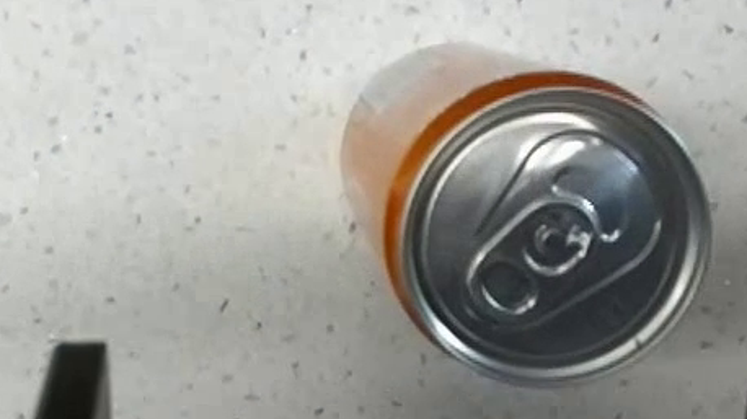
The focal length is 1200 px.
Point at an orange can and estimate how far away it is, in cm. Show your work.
Pixel: (517, 175)
Endpoints: (388, 277), (669, 129)
Size in the image = sqrt((669 - 388)^2 + (277 - 129)^2) = 318 px
Real size ≈ 5.6 cm
Depth = focal length * real size / size in the image = 1200 * 5.6 / 318 = 21.1 cm
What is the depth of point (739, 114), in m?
0.308
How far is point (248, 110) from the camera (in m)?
0.310
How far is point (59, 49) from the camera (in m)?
0.308
